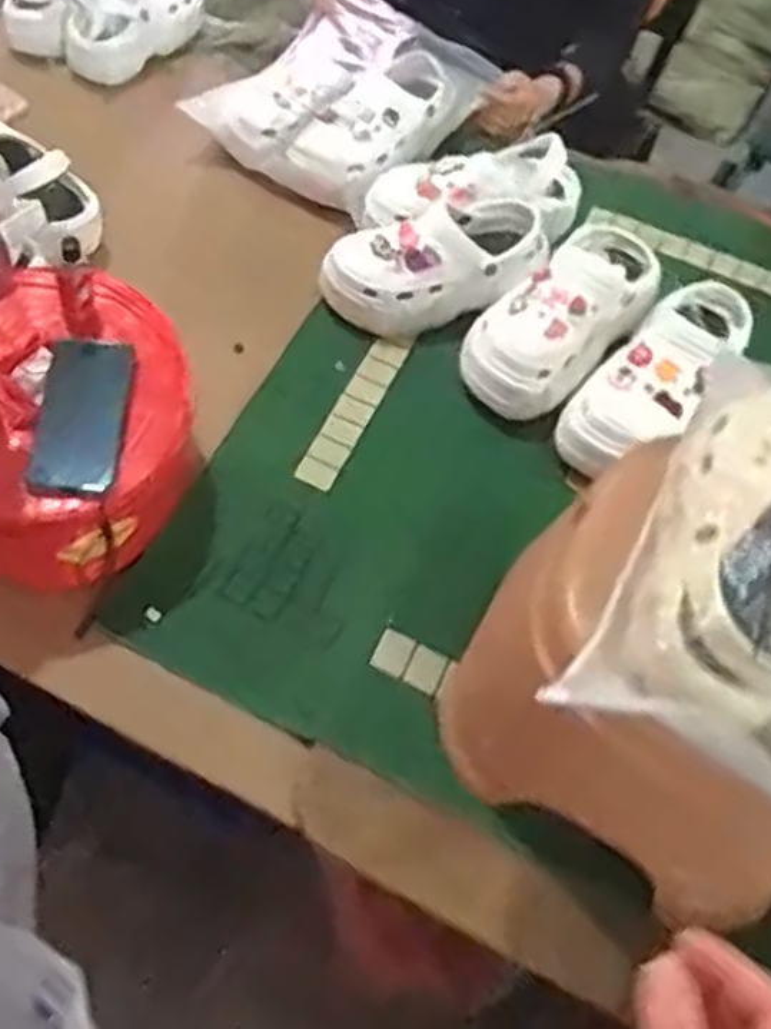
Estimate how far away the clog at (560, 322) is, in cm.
110.6
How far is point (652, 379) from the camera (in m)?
1.02
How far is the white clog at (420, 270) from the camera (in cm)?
116.3
